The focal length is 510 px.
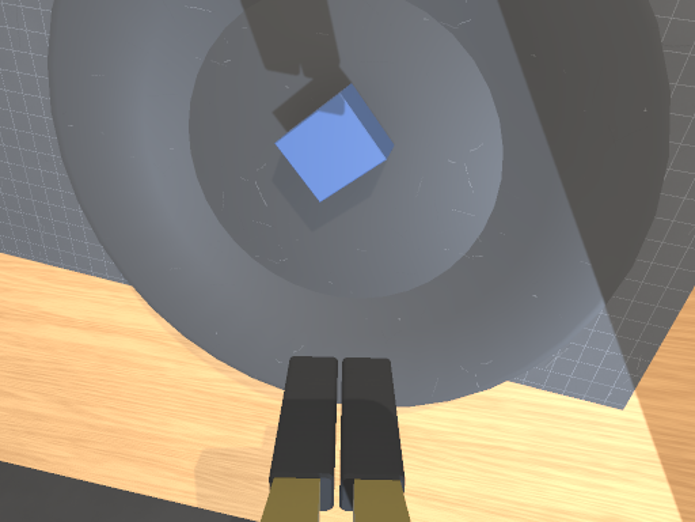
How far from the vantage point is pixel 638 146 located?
161 mm

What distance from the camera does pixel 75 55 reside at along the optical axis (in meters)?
0.194

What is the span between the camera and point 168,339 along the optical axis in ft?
0.967

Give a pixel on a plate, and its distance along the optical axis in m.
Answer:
(413, 241), 0.218 m

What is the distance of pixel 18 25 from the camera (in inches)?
8.58

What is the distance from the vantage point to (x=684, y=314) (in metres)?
0.209

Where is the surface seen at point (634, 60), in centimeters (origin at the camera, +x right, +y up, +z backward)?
(8.4, 5.8, -14.9)

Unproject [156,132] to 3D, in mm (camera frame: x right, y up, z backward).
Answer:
(-81, 55, -218)

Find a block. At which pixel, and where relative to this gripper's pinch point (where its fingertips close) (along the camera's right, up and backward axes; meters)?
(335, 144), offset (-0.002, 0.068, -0.070)

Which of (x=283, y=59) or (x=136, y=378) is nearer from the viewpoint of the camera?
(x=283, y=59)

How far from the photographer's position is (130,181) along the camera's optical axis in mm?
226

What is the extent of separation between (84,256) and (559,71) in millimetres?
246

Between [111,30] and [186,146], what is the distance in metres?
0.051

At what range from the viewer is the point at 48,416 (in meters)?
0.369

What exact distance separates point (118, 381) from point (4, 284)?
0.291 feet

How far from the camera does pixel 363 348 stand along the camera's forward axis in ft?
0.800

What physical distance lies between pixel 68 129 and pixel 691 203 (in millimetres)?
244

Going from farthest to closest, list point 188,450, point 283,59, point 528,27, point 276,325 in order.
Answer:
point 188,450 > point 276,325 > point 283,59 > point 528,27

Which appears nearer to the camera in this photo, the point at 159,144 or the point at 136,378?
the point at 159,144
